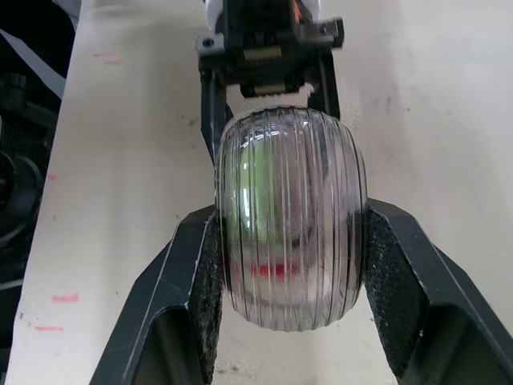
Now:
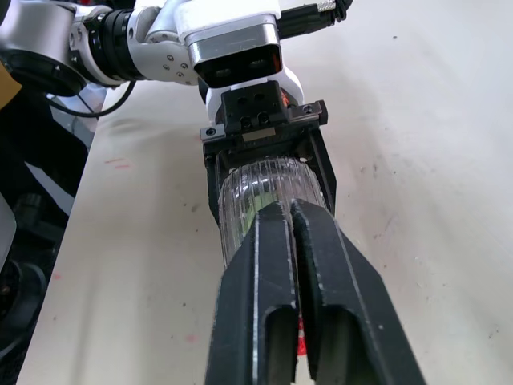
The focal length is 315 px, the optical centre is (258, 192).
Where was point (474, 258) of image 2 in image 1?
[462, 210]
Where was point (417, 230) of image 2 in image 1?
[415, 175]
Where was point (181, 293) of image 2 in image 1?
[174, 209]
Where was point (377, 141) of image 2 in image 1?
[397, 68]
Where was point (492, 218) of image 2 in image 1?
[493, 172]
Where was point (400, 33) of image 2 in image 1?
out of view
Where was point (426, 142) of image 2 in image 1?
[450, 76]
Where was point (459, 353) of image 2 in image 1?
hidden
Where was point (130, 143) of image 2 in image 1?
[120, 34]
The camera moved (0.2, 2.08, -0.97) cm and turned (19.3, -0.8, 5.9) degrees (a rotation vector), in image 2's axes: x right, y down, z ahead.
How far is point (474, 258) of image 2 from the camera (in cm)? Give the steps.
In image 1: (462, 210)
Lens distortion: small
Without the rotation = (462, 210) rotated by (-19.3, 0.8, -5.9) degrees = (489, 299)
Shift in y = 299 - 258 = 41 px
Pixels from centre = 299 - 192 = 107 px
Depth = (focal length * move down - pixels from centre * move ahead) / shift = (315 * 2.08 - 107 * (-0.97)) / 41 = (655.2 - (-103.79)) / 41 = 758.99 / 41 = 18.5 cm
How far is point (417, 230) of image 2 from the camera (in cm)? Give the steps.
In image 1: (415, 175)
Lens distortion: small
Without the rotation = (415, 175) rotated by (-19.3, 0.8, -5.9) degrees = (428, 266)
Shift in y = 266 - 230 = 36 px
Pixels from centre = 266 - 192 = 74 px
Depth = (focal length * move down - pixels from centre * move ahead) / shift = (315 * 2.08 - 74 * (-0.97)) / 36 = (655.2 - (-71.78)) / 36 = 726.98 / 36 = 20.2 cm
